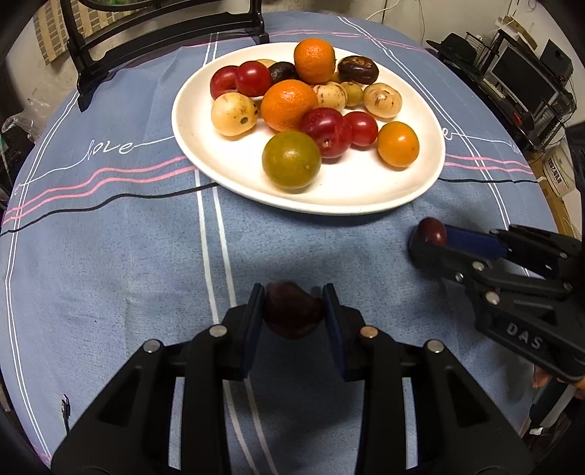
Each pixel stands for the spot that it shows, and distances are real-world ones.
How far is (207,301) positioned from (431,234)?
0.152 metres

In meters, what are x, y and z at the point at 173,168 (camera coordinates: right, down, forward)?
(-0.099, -0.052, 0.164)

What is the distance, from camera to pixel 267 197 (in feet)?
0.399

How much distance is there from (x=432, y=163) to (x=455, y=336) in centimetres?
14.0

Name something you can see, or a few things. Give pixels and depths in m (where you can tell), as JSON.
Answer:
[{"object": "white plate", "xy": [365, 197]}, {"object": "blue cloth", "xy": [109, 255], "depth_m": 0.129}, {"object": "dark brown fruit", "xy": [290, 311], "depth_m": 0.104}]

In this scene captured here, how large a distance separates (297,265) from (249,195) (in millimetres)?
54

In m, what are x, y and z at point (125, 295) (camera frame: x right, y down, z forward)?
(-0.116, 0.044, 0.120)

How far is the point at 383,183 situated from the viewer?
16.4 centimetres

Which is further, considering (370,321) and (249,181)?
(249,181)

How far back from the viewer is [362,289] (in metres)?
0.139

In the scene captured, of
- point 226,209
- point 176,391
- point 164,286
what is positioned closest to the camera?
point 176,391

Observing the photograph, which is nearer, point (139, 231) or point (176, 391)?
point (176, 391)

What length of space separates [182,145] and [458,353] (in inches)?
10.01

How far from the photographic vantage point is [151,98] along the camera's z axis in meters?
0.199

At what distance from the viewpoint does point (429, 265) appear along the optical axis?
12.4 centimetres

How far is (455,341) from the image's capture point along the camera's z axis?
0.401ft

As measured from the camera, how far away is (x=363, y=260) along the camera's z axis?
0.483 ft

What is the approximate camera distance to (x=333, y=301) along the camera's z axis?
10.1 centimetres
